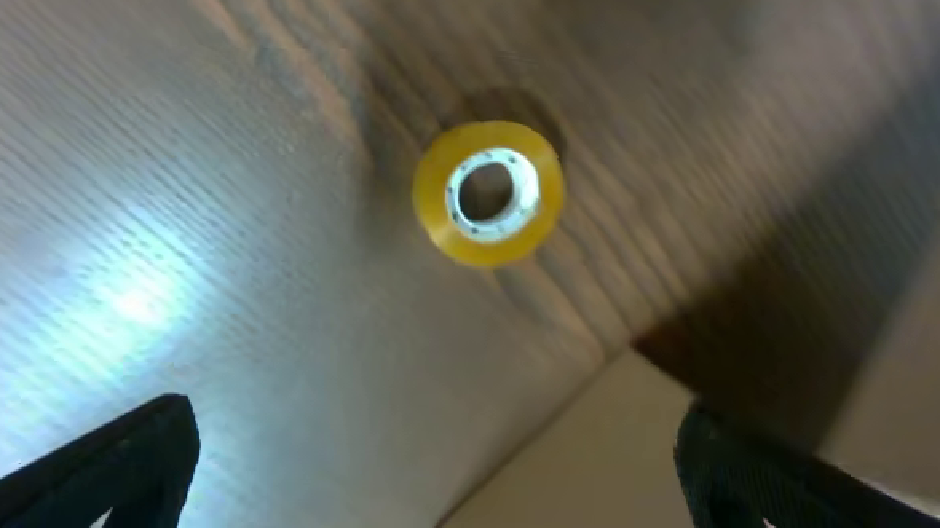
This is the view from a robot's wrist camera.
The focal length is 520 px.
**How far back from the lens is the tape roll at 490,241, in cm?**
The tape roll at 490,241 sits about 19.5 cm away.

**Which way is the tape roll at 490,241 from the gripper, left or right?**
right

